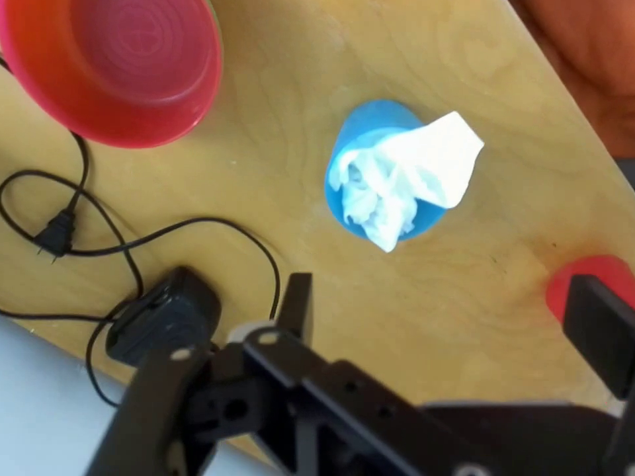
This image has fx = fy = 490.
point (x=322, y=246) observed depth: 406 mm
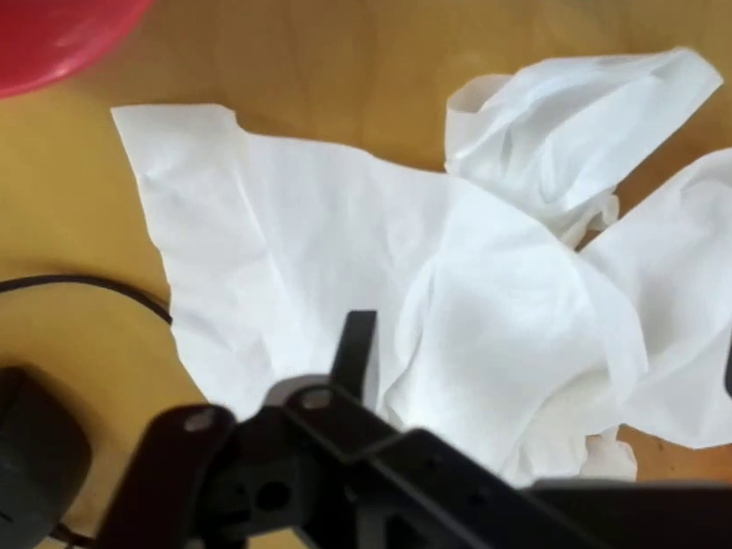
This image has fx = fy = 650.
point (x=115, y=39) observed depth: 136 mm
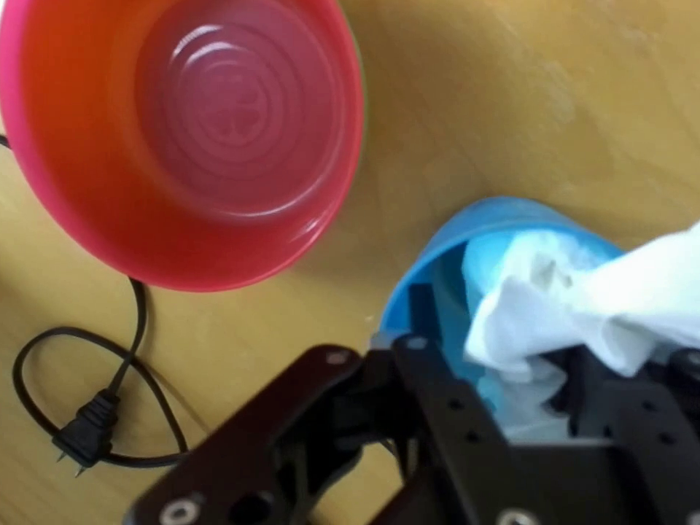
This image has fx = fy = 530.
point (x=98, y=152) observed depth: 206 mm
